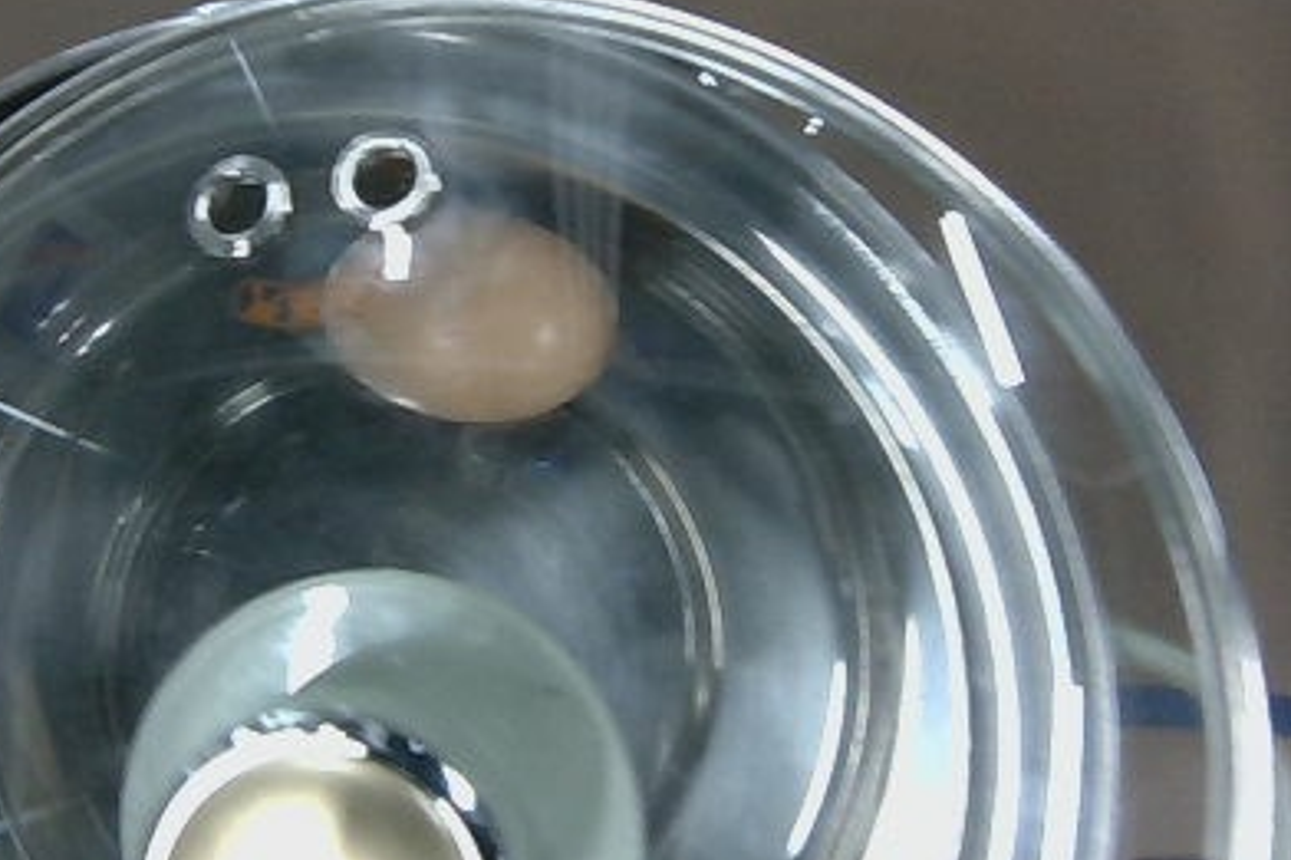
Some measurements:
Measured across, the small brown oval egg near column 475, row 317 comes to 5.7 centimetres.
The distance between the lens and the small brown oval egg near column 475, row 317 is 29.4 centimetres.
